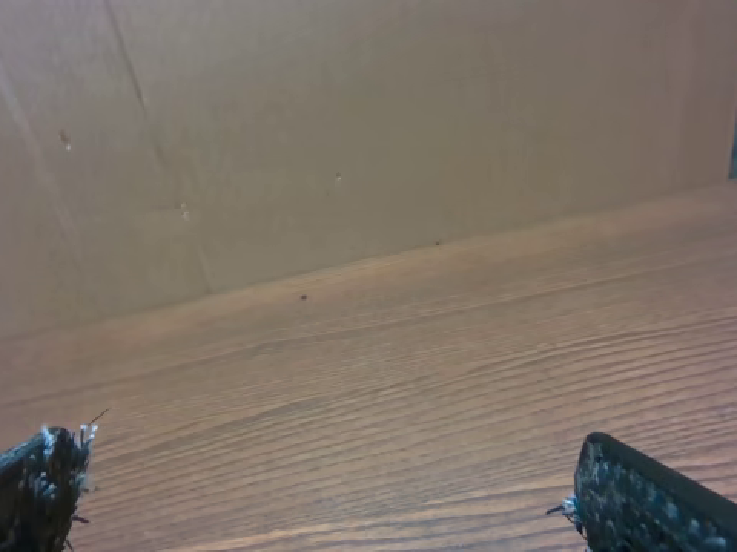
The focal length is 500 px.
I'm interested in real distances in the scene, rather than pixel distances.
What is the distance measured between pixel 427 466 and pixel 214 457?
0.160 m

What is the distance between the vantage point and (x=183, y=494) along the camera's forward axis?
339 mm

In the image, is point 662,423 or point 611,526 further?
point 662,423

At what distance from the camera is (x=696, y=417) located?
12.64 inches

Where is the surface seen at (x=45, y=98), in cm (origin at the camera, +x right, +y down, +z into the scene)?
(-35.4, -19.4, 51.9)

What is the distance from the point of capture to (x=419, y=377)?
40.6 cm

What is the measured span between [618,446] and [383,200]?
535mm

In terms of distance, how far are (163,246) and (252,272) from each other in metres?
0.114

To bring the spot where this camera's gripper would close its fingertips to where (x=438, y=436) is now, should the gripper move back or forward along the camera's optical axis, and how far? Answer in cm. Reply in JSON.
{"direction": "forward", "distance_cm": 25.1}

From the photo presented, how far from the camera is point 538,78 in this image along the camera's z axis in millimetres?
565

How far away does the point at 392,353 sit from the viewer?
44.4 cm

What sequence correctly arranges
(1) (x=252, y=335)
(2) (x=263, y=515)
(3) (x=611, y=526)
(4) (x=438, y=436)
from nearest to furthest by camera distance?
(3) (x=611, y=526), (2) (x=263, y=515), (4) (x=438, y=436), (1) (x=252, y=335)

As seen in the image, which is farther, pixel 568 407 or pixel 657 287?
pixel 657 287

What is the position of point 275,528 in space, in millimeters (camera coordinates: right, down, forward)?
(-57, 155, 302)

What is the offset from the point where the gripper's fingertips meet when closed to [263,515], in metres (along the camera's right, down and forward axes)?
(-0.061, 0.118, 0.217)

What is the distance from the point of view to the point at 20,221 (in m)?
0.572

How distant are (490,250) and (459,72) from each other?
203mm

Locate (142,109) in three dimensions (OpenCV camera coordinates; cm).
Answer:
(-25.2, -18.5, 53.5)

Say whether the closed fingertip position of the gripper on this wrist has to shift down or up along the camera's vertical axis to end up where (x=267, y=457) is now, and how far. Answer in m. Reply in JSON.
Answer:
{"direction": "down", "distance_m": 0.097}

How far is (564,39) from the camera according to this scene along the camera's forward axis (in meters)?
0.550

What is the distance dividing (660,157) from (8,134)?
29.96 inches

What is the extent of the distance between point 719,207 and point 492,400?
40.0 centimetres

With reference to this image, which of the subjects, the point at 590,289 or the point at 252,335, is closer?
the point at 590,289

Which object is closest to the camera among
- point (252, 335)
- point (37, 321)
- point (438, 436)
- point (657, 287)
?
point (438, 436)

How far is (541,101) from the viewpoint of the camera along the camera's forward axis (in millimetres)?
576

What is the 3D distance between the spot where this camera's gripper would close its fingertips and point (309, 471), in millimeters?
265

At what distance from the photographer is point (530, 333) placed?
1.415 feet
